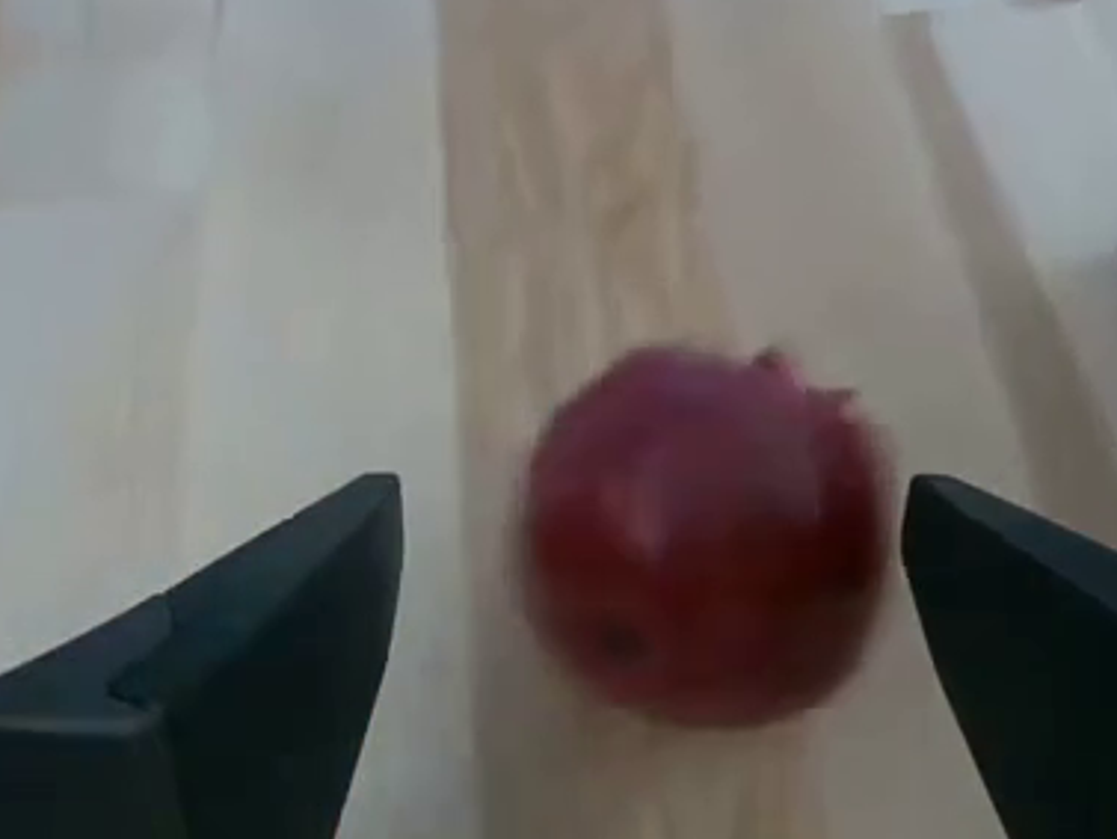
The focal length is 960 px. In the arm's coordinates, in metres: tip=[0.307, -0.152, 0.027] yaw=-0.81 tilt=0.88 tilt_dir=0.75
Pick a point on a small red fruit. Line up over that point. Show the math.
Small red fruit: pixel (703, 529)
Where the gripper would land: (672, 518)
Error right in the image ≈ 0.002 m
Error up in the image ≈ -0.004 m
Image right, in the arm's axes = (cos(yaw), sin(yaw)) = (cos(-0.81), sin(-0.81)) = (0.689, -0.724)
Image up, in the arm's axes = (-sin(yaw), cos(yaw)) = (0.724, 0.689)
Move = error right · image right + error up · image up = 0.002 · (0.689, -0.724) + (-0.004) · (0.724, 0.689) = (-0.002, -0.004) m
Target = tip + move = (0.307, -0.152) + (-0.002, -0.004) = (0.305, -0.156) m
Distance to move = √((-0.002)² + (-0.004)²) = 0.004 m
Lined up already (within 0.02 m)? 0.004 < 0.02, so yes
